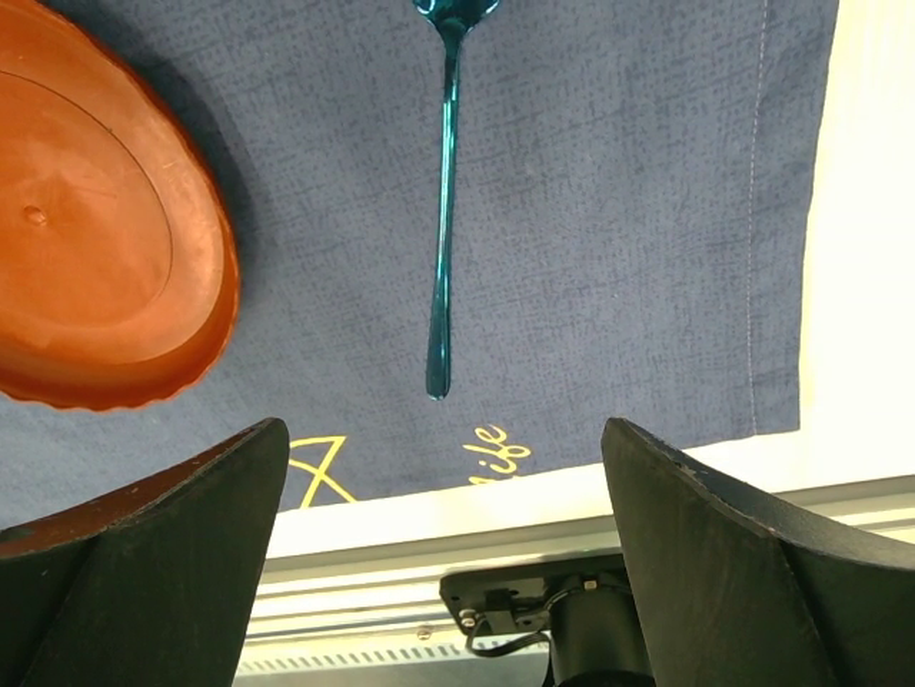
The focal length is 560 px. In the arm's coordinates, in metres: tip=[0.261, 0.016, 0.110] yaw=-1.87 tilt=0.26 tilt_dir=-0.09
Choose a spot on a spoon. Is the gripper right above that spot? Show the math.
Spoon: at (443, 215)
Going straight down, the gripper lands at: (459, 265)
Offset right in the image ≈ -0.006 m
Offset up in the image ≈ 0.021 m
Image right, in the arm's axes = (cos(yaw), sin(yaw)) = (cos(-1.87), sin(-1.87)) = (-0.295, -0.956)
Image up, in the arm's axes = (-sin(yaw), cos(yaw)) = (0.956, -0.295)
Move = offset right × image right + offset up × image up = -0.006 × (-0.295, -0.956) + 0.021 × (0.956, -0.295) = (0.022, 0.000) m
New position = tip + move = (0.261, 0.016) + (0.022, 0.000) = (0.283, 0.016) m
Distance to move = √(0.022² + 0.000²) = 0.022 m
Lined up (within 0.02 m)? 0.022 ≥ 0.02, so no
